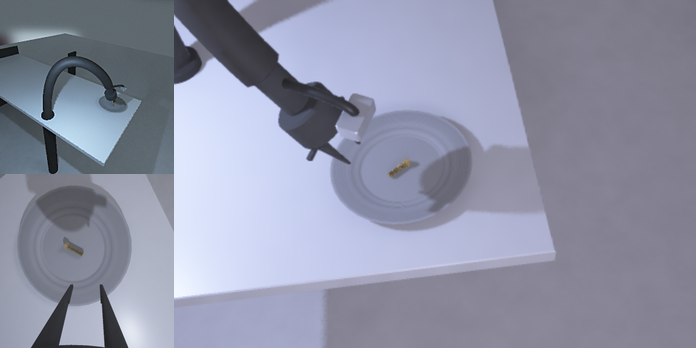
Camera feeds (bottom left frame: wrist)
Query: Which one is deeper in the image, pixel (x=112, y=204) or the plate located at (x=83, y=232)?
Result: the plate located at (x=83, y=232)
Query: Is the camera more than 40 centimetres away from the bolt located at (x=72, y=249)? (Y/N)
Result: N
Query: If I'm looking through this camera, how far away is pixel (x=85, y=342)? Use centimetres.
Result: 21.8 centimetres
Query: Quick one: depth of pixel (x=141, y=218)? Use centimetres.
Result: 16.9 centimetres
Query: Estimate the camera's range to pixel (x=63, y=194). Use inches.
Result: 7.3 inches
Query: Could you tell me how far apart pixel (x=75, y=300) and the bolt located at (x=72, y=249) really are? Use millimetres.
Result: 104 millimetres
